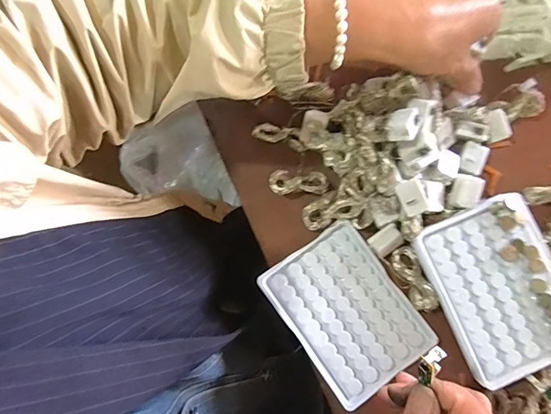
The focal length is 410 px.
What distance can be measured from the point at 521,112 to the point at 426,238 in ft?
0.502

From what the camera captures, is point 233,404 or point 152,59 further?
point 233,404

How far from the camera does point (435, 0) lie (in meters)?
0.275

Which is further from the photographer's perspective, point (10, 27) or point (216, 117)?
point (216, 117)

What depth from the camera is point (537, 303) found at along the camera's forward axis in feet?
1.022

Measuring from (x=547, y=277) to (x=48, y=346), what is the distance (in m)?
0.347

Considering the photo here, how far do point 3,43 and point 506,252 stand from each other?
372mm

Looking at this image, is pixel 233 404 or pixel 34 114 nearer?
pixel 34 114

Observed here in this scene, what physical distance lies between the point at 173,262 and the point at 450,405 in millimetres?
222

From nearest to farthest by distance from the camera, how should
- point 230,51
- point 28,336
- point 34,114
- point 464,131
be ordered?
point 28,336 → point 34,114 → point 230,51 → point 464,131

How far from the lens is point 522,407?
30.6 cm

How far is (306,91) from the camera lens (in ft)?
1.202

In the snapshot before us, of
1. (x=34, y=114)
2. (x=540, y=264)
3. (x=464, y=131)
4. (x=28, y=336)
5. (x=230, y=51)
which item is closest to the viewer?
(x=28, y=336)

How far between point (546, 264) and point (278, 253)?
21.9 centimetres

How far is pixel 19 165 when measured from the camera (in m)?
0.215

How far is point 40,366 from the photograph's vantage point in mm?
197

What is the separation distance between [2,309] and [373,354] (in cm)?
26.1

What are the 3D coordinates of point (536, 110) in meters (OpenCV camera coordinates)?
(0.235, -0.087, 0.355)

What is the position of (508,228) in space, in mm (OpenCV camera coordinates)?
(190, 18, 321)

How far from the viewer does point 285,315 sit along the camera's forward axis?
13.36 inches

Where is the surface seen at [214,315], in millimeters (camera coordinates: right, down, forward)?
(-53, 95, 357)

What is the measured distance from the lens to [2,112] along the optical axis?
21.9 centimetres

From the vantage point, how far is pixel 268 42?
10.38 inches
